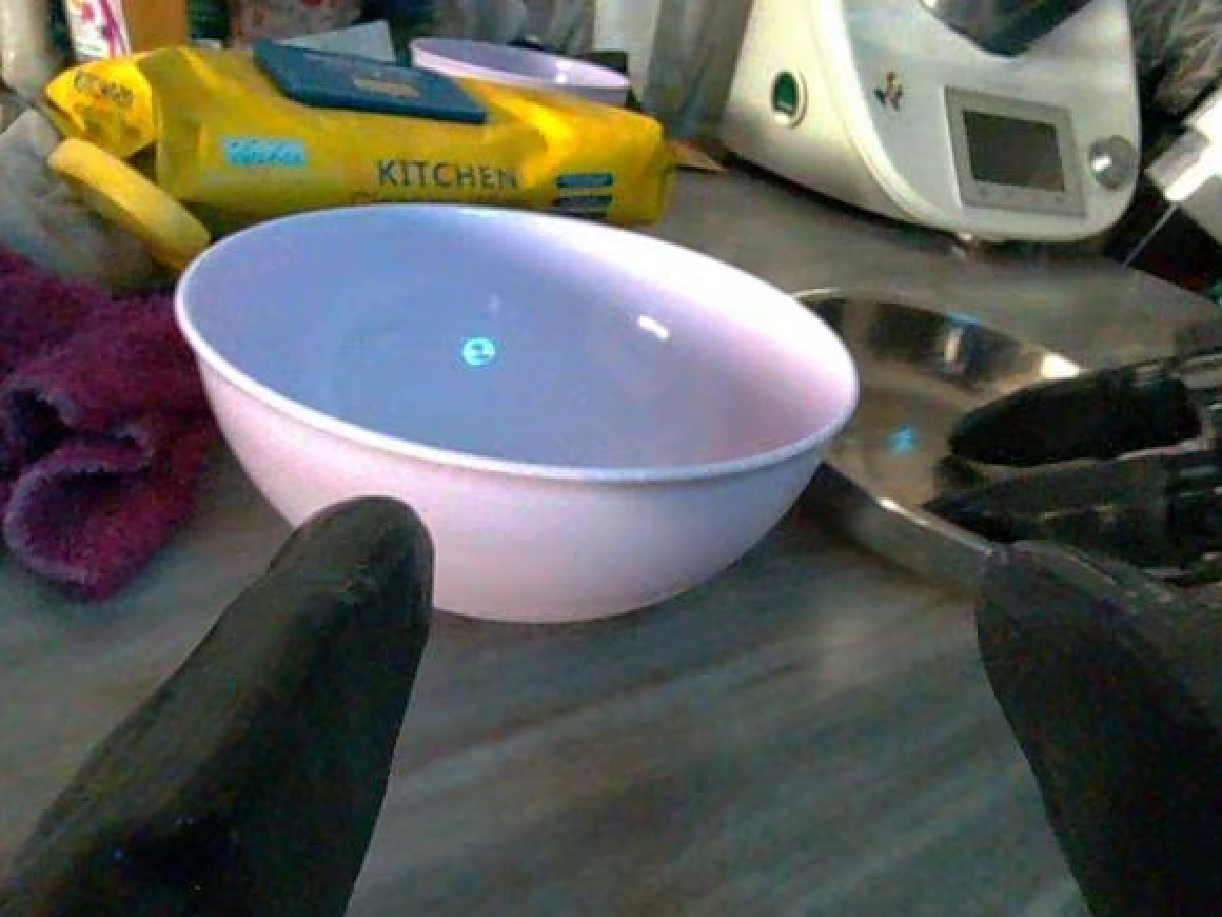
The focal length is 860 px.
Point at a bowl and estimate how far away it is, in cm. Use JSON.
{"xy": [595, 405], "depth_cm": 24.1}
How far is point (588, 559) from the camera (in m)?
0.148
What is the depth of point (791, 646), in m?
0.202
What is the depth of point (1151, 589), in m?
0.079
